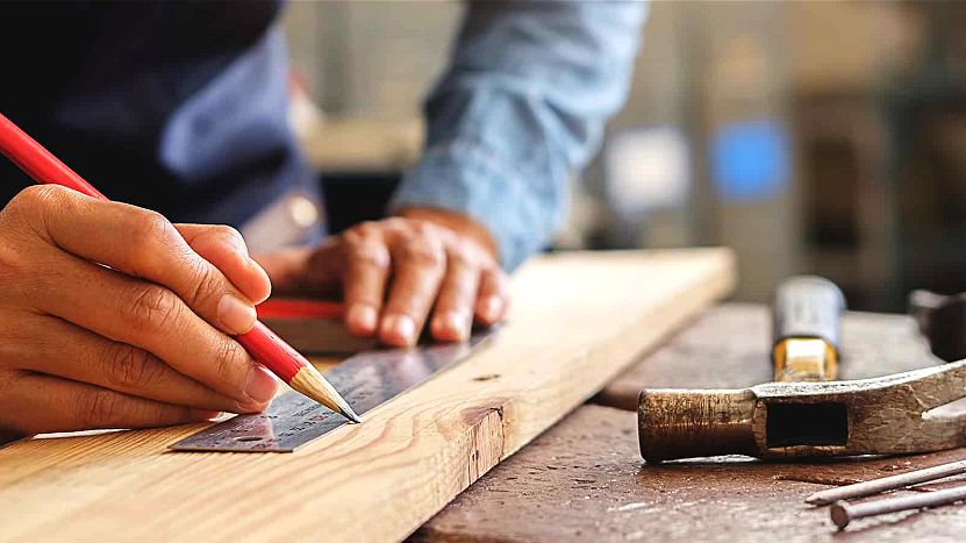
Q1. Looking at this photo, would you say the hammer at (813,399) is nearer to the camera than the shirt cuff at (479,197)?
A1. Yes.

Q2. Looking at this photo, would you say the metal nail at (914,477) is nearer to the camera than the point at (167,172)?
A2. Yes.

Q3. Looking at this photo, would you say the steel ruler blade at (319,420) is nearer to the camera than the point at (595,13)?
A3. Yes.

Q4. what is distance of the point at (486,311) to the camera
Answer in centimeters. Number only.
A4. 82.5

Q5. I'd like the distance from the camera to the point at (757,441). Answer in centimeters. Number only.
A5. 60.8

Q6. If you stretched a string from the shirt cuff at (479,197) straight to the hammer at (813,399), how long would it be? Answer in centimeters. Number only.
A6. 37.5

